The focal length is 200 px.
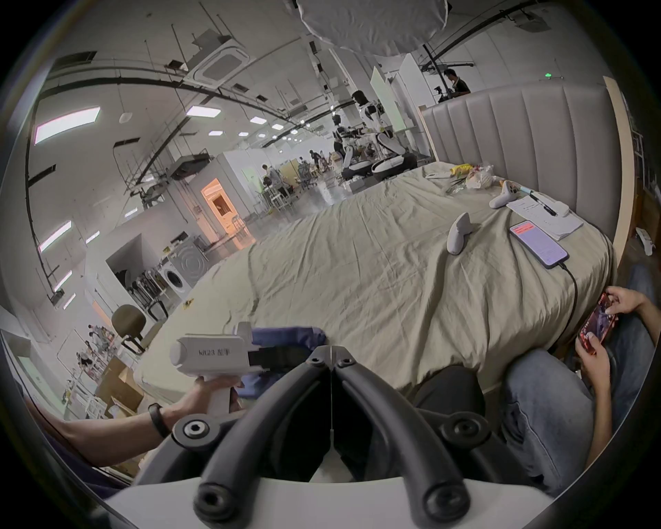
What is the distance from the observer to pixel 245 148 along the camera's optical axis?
652.3 cm

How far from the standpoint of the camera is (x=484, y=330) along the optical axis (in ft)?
0.74

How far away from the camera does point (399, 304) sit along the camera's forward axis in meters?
0.36

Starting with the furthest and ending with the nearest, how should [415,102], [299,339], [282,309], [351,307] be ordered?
1. [415,102]
2. [282,309]
3. [351,307]
4. [299,339]

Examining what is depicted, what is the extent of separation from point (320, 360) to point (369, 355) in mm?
244

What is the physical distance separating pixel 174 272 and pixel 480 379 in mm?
3245

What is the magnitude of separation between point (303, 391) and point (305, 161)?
7359 mm

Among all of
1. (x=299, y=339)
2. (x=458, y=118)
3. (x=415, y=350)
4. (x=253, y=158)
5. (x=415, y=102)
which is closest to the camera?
(x=415, y=350)

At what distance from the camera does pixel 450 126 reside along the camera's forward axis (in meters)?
0.67

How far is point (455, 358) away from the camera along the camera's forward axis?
221 millimetres

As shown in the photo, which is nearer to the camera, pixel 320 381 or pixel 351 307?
pixel 320 381

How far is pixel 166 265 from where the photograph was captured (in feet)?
7.26

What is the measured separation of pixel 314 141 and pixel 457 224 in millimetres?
7458

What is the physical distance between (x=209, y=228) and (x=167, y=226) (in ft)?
5.91

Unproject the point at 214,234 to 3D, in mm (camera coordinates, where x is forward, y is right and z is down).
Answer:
(7081, -4803, -1235)

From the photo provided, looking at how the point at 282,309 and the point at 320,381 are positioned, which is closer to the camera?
the point at 320,381

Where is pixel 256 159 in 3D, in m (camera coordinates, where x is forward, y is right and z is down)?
(6.747, -2.987, -4.192)

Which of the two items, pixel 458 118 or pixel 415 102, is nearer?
pixel 458 118

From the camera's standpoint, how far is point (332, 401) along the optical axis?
0.265ft

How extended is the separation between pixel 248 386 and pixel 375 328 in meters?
0.27

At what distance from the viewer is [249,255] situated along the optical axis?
44.23 inches

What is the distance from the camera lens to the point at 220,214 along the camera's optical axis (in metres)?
6.94

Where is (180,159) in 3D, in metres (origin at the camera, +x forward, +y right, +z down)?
(4.806, -5.201, -3.631)
